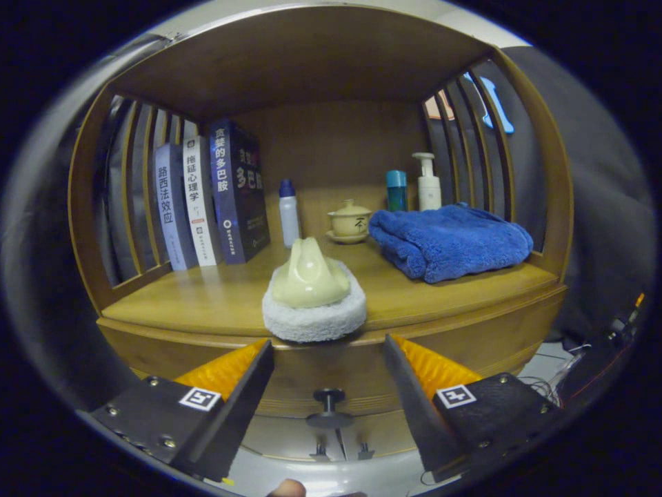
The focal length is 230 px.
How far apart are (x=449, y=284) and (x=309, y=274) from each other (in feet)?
0.43

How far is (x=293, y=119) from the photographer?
424mm

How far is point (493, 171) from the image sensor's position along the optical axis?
0.25m

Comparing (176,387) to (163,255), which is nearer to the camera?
(176,387)

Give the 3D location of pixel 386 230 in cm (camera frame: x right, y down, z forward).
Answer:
(7.0, -2.6, 27.8)

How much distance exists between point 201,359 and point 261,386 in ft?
0.26

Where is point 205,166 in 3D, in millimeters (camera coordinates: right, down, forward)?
(-205, -156, 305)

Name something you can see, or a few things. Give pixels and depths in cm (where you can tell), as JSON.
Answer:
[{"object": "cabinet", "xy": [534, 324]}, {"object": "small lidded cup", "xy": [348, 220], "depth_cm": 36.5}, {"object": "folded blue towel", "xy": [448, 242], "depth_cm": 18.3}, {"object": "white pump bottle", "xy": [428, 183], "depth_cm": 37.4}, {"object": "teal can", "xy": [397, 189], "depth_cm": 37.2}, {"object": "drawer", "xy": [328, 375], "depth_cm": 13.7}]

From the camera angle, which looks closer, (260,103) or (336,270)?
(336,270)

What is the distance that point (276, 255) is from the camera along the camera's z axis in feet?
1.16

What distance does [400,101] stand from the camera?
40.7 cm

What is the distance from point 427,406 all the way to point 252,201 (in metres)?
0.41

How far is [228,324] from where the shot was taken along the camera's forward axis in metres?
0.15

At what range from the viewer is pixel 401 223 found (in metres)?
0.24

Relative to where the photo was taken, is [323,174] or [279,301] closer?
[279,301]

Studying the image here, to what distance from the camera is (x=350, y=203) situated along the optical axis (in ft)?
1.29

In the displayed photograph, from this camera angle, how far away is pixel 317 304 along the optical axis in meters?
0.13

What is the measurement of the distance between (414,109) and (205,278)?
0.58 metres
